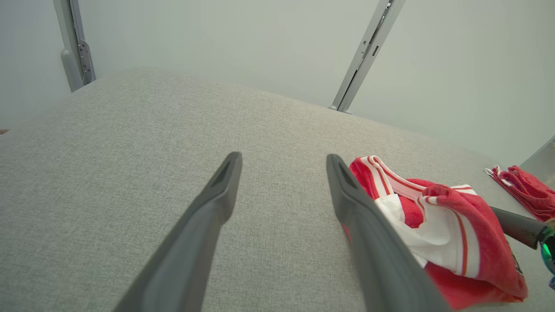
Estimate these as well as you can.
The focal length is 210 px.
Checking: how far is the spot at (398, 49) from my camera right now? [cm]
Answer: 73.9
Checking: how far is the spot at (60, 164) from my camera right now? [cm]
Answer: 21.4
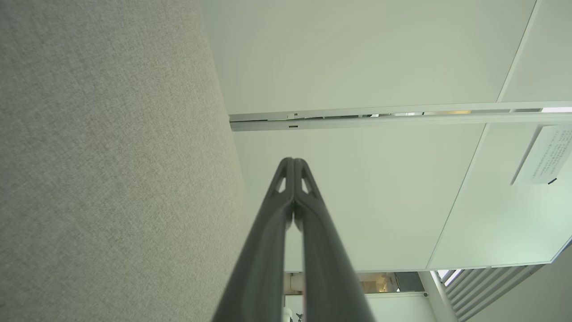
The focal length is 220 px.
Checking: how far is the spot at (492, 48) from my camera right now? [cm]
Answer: 58.0
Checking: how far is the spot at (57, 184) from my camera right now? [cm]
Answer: 12.9
